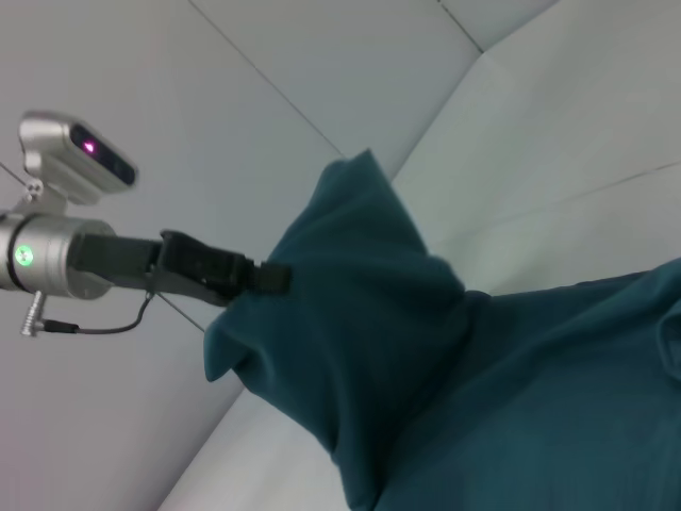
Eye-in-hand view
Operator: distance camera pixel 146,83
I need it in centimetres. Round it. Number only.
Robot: 99
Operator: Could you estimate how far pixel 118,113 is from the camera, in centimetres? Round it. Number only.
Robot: 96
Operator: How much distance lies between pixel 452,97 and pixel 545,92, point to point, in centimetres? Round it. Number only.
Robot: 40
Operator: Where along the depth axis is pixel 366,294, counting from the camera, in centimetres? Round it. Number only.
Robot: 51
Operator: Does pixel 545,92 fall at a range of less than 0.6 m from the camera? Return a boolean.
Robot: false
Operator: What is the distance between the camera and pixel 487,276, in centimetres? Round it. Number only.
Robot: 62
